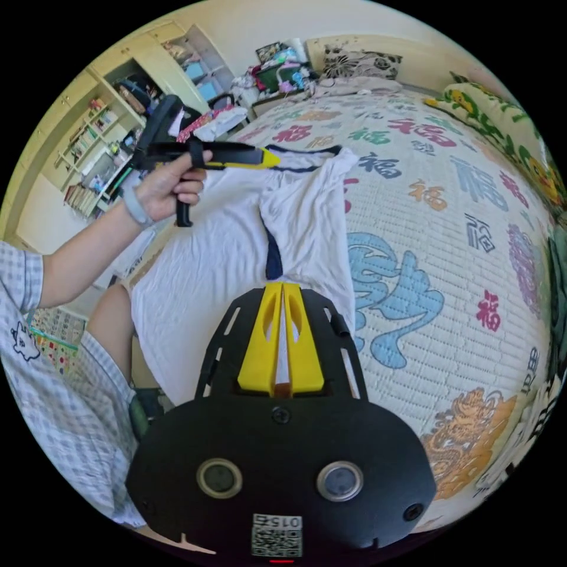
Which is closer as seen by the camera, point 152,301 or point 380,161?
point 380,161

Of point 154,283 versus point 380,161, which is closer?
point 380,161

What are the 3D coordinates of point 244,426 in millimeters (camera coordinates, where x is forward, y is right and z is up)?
(41, -13, -43)

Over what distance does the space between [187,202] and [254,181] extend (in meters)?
0.181

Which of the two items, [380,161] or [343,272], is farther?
[380,161]

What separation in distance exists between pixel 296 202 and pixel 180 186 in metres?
0.169

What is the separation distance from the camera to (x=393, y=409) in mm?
112

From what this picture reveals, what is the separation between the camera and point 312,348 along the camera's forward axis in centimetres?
7.2

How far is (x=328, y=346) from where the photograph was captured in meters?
0.073

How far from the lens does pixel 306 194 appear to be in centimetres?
23.1

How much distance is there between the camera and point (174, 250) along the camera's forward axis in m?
0.335

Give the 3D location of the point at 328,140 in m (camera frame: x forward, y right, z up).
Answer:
(0.293, 0.102, 0.348)

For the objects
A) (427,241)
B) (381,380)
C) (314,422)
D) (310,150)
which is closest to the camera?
(314,422)

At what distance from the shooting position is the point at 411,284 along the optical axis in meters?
0.146

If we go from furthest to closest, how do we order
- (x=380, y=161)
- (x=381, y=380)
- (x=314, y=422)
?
1. (x=380, y=161)
2. (x=381, y=380)
3. (x=314, y=422)

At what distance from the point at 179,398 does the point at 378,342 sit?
284 mm

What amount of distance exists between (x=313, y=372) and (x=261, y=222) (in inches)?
9.49

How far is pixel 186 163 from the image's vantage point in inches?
5.67

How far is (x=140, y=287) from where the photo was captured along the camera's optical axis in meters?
0.324

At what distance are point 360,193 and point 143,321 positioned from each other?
1.576ft

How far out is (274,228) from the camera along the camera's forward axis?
23.0cm

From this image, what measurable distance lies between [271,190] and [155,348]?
367 mm

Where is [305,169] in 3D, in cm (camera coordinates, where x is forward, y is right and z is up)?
(26.8, 4.0, 22.7)
